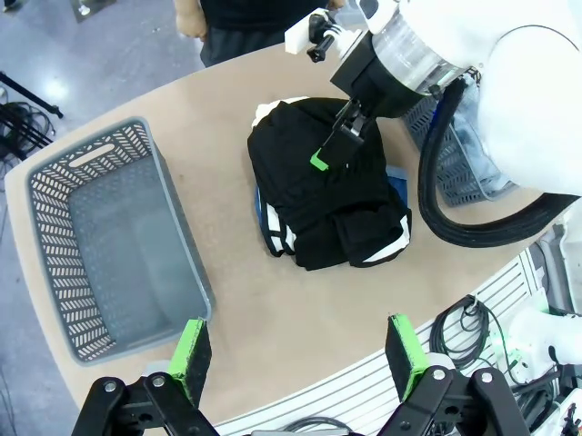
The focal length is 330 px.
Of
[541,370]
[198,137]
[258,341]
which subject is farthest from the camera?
[541,370]

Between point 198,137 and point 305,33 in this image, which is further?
point 198,137

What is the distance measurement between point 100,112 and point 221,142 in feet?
4.23

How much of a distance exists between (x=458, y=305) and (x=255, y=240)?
50.2 centimetres

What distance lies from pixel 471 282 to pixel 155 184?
0.60 meters

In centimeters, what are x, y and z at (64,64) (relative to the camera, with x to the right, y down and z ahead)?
(-131.7, -90.3, 144.7)

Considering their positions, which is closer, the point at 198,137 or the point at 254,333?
the point at 254,333

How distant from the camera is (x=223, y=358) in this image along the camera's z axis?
496mm

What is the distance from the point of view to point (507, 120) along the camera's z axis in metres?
0.17

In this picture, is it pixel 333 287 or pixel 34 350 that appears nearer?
pixel 333 287

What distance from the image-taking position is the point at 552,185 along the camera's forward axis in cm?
16.2

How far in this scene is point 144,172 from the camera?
52.4 cm

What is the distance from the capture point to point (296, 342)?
0.51m

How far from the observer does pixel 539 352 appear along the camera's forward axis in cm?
57.6

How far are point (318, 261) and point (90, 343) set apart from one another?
384 millimetres

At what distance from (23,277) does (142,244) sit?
4.448ft

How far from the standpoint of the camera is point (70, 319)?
15.23 inches

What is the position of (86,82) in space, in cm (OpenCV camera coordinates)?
(-110.2, -74.7, 144.3)

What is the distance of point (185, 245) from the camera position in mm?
394

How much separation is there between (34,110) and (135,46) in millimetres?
691

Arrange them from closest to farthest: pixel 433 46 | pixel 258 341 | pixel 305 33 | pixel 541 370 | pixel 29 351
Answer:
pixel 433 46
pixel 305 33
pixel 258 341
pixel 541 370
pixel 29 351

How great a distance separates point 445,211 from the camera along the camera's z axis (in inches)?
22.45

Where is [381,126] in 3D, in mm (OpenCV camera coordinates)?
(173, -172, 581)
